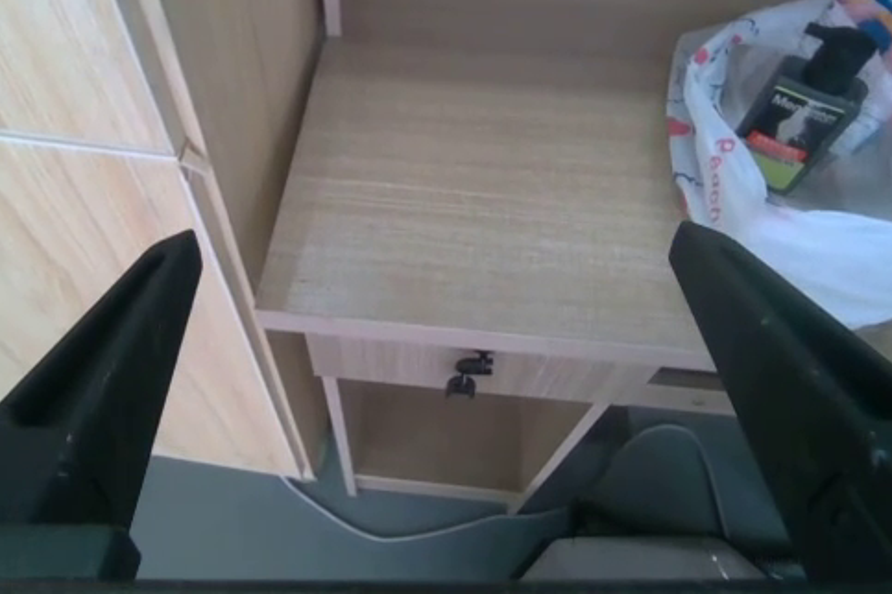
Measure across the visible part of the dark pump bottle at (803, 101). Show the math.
True span ≈ 6.2 cm
Opposite edges: (772, 79), (843, 129)
Span in the image = √((843 - 772)² + (129 - 79)²) = 87 px
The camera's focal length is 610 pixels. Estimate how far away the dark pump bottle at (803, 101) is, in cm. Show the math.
Distance from the camera = focal length · true span / span in the image = 610 · 6.2 / 87 = 43.5 cm
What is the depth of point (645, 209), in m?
0.492
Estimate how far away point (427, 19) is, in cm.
62.9
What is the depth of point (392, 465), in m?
0.955
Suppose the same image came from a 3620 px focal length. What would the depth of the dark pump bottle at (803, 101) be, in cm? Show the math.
Distance from the camera = focal length · true span / span in the image = 3620 · 6.2 / 87 = 258.0 cm
